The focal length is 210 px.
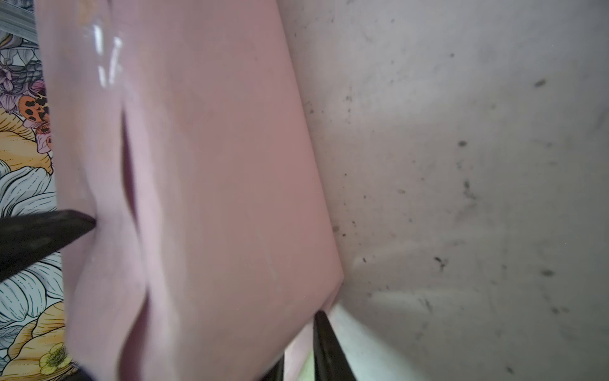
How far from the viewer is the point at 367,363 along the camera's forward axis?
0.098 metres

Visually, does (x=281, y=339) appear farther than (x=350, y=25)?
No

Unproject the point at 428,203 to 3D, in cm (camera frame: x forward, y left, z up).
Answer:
(8.0, -4.9, -0.1)

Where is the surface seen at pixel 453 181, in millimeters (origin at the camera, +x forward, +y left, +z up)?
(75, -55, 7)

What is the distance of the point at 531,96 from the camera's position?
0.064 metres

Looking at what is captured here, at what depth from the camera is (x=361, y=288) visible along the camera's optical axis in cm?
9.8

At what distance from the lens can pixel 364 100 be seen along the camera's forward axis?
91 millimetres

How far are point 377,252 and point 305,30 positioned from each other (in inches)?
4.13

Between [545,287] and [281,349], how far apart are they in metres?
0.083

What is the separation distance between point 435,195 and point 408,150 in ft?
0.062

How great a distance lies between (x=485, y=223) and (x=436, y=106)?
0.041m

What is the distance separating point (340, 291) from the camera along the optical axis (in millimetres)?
104

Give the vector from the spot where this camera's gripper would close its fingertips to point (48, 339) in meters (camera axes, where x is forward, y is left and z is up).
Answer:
(0.411, 0.597, -0.255)

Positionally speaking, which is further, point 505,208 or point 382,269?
point 382,269

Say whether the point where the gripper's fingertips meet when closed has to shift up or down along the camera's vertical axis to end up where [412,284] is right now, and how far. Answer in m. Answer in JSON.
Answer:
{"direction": "up", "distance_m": 0.020}

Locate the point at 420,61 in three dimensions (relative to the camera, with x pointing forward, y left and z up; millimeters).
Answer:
(79, -45, 49)

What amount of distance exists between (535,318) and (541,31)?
0.080 metres

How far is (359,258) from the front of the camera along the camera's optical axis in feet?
0.320

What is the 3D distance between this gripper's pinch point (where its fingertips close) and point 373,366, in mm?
39

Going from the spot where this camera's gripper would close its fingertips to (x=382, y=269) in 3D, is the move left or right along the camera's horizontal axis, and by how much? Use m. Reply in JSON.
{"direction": "right", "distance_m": 0.037}

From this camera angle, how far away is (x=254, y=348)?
6.1cm

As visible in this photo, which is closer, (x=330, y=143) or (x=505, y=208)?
(x=505, y=208)

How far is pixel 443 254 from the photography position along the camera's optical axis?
3.09 inches

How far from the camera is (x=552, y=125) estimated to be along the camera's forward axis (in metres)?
0.062

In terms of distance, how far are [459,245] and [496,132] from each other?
0.037 metres
